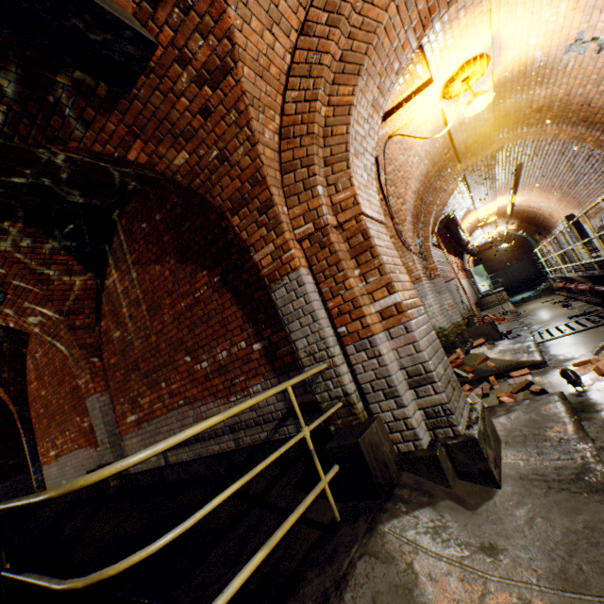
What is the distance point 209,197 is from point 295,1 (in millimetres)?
1932

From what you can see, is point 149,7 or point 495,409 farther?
point 495,409

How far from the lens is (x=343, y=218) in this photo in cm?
290

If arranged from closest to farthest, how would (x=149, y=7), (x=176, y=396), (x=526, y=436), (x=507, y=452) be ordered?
(x=149, y=7)
(x=507, y=452)
(x=526, y=436)
(x=176, y=396)

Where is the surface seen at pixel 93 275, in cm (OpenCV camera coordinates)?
(-383, -50, 556)

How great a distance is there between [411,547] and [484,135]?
8.08 metres

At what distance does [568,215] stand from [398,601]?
14728 mm

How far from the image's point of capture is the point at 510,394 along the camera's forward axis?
4.28 m

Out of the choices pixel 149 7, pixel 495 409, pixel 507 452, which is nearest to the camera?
pixel 149 7

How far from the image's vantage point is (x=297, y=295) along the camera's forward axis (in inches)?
118

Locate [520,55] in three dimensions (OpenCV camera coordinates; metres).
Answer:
(3.45, -3.89, 4.77)

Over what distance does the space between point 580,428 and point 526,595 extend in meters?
1.93

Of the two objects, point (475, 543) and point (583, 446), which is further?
point (583, 446)

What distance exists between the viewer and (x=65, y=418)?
693 cm

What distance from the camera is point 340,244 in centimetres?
291

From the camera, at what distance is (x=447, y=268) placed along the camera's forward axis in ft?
39.8

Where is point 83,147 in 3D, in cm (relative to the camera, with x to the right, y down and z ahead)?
(-233, -165, 322)

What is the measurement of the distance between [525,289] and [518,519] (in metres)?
29.0

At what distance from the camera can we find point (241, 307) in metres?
3.69

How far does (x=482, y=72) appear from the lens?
189 inches

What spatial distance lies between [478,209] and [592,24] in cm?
968

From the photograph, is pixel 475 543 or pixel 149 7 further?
pixel 149 7

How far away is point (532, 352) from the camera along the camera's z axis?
5742 millimetres
